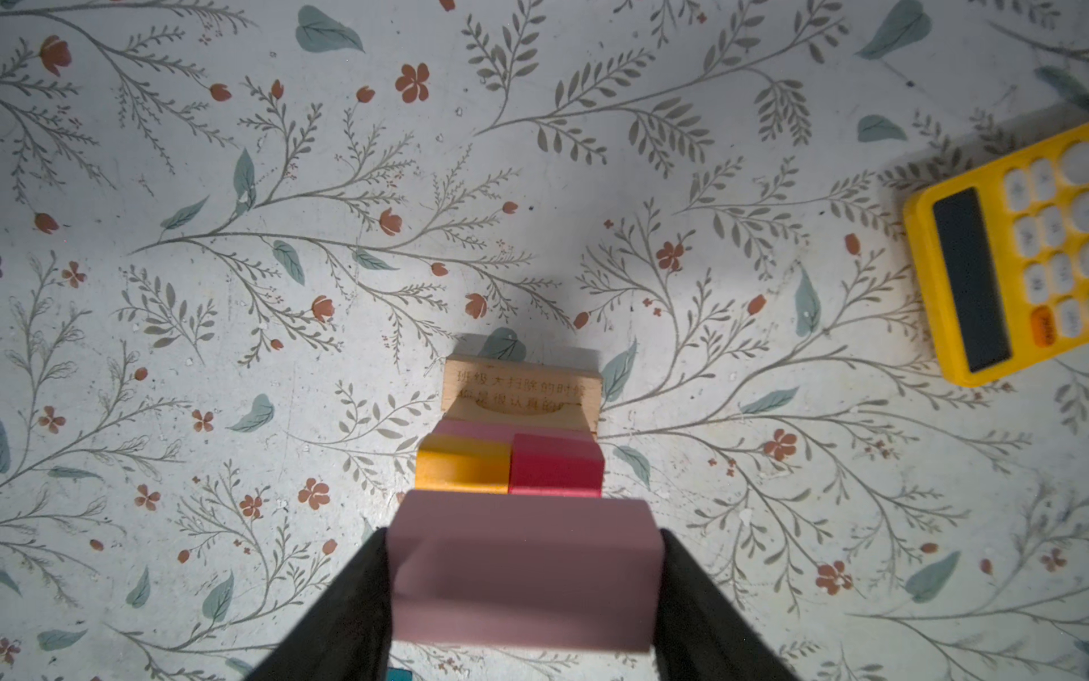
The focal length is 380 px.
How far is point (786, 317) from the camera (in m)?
0.185
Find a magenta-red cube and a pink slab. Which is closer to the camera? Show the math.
Magenta-red cube: pixel (557, 466), depth ≈ 12.2 cm
Pink slab: pixel (508, 571), depth ≈ 8.2 cm
Depths: 8.2 < 12.2
Answer: pink slab
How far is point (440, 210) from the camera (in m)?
0.185
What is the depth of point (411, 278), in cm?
18.9
